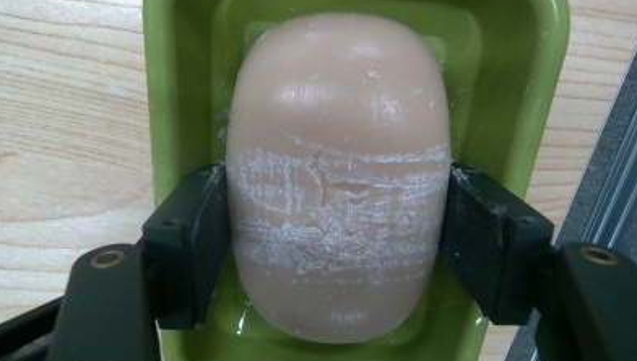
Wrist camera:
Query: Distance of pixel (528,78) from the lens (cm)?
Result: Roughly 8.9 cm.
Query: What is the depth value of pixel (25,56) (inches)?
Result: Around 4.3 in.
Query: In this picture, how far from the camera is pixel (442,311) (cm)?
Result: Approximately 11.6 cm.
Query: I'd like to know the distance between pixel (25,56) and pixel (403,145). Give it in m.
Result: Straight line: 0.120 m.
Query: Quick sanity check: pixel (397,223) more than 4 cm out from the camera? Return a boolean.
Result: true
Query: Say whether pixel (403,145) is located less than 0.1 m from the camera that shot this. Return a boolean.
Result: true
